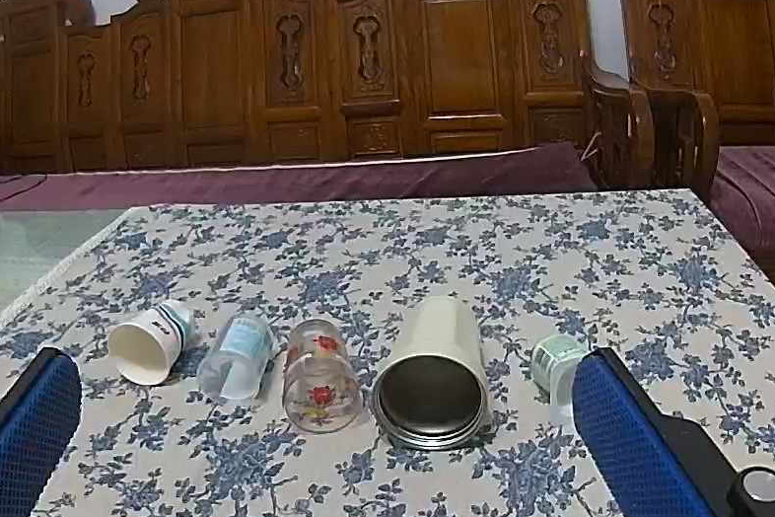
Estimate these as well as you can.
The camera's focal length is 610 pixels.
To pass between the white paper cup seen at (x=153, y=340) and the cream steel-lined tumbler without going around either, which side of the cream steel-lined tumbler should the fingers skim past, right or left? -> left
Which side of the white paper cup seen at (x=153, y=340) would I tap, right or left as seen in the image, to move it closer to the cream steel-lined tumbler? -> left
